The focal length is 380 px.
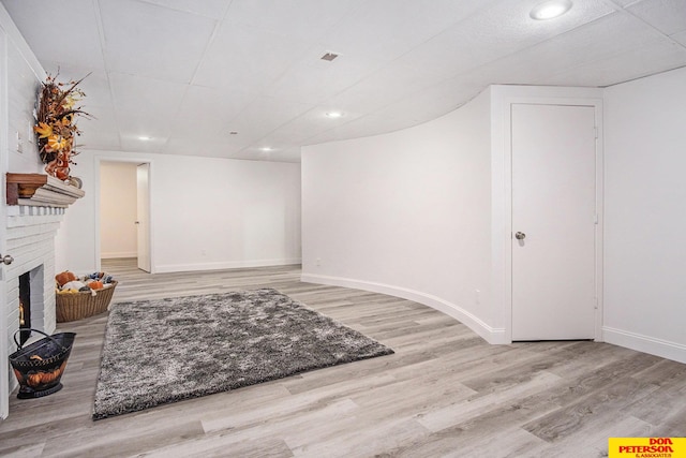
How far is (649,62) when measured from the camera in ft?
9.04

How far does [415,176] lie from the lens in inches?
191

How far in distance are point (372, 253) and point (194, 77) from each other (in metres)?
3.36

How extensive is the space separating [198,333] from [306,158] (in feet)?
11.9

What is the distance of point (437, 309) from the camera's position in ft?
14.7

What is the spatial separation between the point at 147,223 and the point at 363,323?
17.9ft

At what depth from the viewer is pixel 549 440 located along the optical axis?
6.17 feet

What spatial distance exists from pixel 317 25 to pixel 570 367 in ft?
9.68

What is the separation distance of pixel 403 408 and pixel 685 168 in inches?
108

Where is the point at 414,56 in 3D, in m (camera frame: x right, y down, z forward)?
(0.51, -1.24, 2.71)

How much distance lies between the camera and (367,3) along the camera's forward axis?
6.76 ft

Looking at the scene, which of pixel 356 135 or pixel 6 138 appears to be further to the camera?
pixel 356 135

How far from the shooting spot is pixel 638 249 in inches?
123

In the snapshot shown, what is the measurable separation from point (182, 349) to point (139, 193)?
5735 millimetres

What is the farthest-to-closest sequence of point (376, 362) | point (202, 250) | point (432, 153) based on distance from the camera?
point (202, 250) > point (432, 153) > point (376, 362)

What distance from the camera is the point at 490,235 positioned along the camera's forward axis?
342 centimetres

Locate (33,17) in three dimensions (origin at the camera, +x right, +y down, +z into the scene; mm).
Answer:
(-1815, -1239, 2215)

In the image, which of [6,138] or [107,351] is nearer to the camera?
[6,138]

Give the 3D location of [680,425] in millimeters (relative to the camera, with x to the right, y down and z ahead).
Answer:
(1792, 1042, 2006)

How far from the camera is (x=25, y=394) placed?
2.30 m

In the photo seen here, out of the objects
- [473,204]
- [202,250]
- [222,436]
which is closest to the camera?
[222,436]

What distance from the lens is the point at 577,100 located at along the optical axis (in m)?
3.32

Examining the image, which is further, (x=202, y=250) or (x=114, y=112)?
(x=202, y=250)
